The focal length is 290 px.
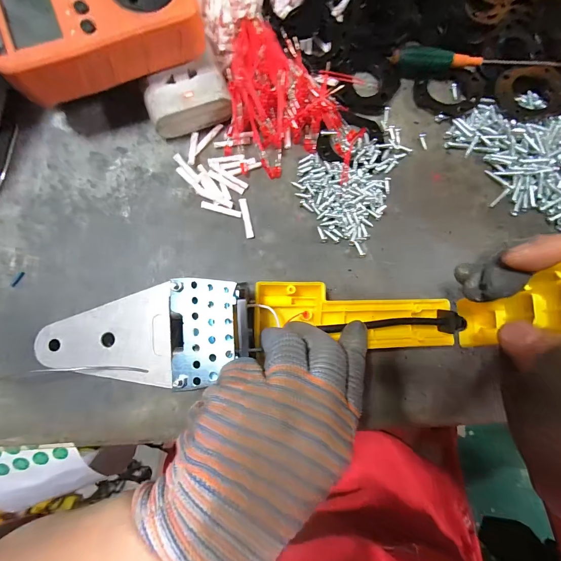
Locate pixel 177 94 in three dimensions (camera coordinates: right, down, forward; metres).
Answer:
(-0.074, -0.135, 0.209)

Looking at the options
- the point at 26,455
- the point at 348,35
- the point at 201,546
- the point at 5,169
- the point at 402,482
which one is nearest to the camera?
the point at 201,546

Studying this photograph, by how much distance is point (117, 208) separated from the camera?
0.724ft

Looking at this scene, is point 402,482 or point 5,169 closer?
point 5,169

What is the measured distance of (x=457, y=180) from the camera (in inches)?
9.88

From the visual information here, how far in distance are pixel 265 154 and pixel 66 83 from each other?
13.8 centimetres

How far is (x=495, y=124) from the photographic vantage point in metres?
0.251

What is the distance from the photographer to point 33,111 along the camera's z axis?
22.0 centimetres

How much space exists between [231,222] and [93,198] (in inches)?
4.16

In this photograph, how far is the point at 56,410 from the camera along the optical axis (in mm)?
198

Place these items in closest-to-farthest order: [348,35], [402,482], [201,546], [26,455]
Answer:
[201,546] → [26,455] → [348,35] → [402,482]

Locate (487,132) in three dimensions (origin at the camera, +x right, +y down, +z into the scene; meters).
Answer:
(0.181, -0.129, 0.252)

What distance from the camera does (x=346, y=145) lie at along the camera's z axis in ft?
0.794

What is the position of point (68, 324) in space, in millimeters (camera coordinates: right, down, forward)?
(-142, 30, 192)

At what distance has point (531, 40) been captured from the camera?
10.04 inches

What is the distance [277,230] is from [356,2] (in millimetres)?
206

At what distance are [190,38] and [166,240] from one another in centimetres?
13.7

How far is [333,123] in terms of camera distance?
23.9 cm

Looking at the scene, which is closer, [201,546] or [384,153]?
[201,546]

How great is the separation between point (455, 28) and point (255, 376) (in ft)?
1.114

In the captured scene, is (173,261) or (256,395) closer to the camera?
(256,395)

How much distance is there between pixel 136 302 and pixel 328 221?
154 mm

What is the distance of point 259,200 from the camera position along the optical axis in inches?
9.15
